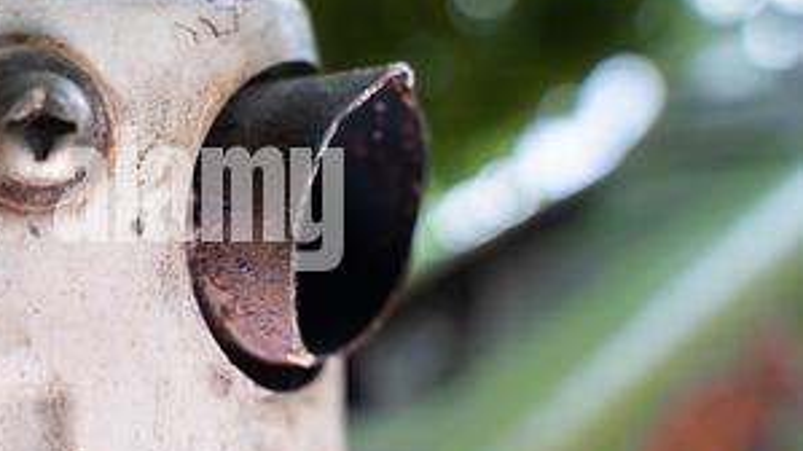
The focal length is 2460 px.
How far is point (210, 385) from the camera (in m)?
0.20
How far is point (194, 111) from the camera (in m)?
0.20
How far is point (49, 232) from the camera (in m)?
0.20
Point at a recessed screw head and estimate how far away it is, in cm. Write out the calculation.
Position in the image: (30, 130)
Opposite edges: (14, 208), (46, 52)
Apparent size = √((46 − 14)² + (208 − 52)²) = 159 px
Actual size ≈ 1.3 cm
Distance = focal length × actual size ÷ apparent size = 2460 × 1.3 ÷ 159 = 20.1 cm
